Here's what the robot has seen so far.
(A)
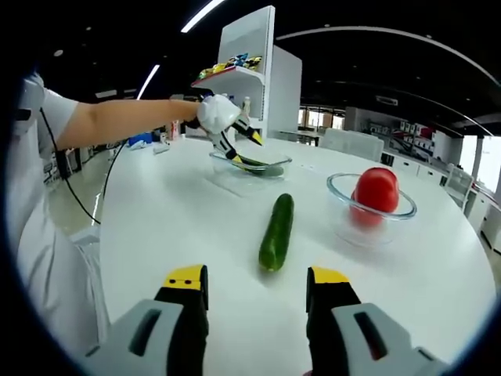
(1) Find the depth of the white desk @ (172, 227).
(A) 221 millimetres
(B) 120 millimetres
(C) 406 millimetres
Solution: A
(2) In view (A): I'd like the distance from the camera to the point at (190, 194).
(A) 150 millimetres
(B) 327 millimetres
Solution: B
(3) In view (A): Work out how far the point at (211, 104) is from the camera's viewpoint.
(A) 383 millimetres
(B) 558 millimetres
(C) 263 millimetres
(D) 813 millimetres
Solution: C
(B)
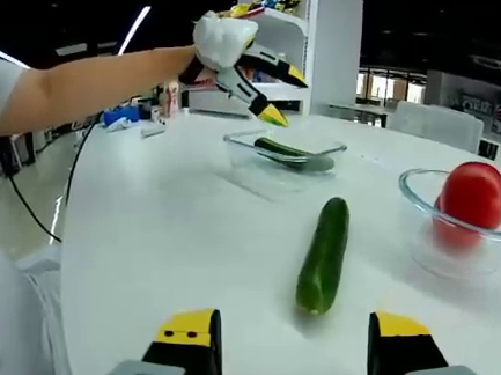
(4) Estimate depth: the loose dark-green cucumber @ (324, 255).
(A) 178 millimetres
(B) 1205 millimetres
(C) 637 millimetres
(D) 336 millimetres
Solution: A
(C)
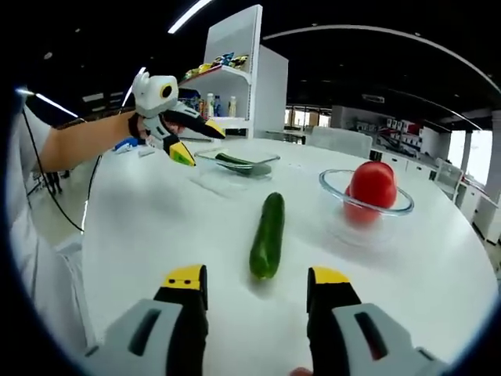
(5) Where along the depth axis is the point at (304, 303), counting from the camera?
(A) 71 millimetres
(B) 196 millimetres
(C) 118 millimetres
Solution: C
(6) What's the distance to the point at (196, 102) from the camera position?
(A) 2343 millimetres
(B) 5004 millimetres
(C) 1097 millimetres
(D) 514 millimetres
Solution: C
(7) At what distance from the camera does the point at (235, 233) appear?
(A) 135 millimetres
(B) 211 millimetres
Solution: B
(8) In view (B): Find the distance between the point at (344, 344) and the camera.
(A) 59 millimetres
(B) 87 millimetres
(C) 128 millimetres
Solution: C
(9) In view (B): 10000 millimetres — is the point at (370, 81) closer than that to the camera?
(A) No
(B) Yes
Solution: B
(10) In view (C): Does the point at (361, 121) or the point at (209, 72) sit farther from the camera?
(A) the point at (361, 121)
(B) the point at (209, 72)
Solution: A
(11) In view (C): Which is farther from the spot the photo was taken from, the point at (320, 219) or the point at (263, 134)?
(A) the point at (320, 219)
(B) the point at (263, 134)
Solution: B
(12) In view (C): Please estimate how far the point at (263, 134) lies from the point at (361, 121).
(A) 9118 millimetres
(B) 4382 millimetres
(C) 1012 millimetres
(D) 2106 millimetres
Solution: B
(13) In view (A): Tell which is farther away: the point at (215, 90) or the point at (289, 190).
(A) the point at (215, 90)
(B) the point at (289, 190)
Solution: A
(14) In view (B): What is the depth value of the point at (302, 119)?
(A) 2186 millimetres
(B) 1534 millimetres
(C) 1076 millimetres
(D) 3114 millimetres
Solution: C
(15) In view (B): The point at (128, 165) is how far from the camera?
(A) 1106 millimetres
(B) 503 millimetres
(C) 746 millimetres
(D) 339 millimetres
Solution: B
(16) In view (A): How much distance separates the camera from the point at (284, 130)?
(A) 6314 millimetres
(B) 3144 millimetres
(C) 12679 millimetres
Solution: B
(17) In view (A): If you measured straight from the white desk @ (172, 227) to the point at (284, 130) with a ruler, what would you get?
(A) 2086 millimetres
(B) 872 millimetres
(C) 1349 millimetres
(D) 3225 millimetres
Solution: D
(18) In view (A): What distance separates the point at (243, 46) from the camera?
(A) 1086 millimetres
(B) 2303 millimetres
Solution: A
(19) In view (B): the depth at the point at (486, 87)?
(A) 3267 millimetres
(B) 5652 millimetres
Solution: A
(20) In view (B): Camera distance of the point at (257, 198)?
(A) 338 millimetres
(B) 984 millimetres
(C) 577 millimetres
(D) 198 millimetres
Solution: A
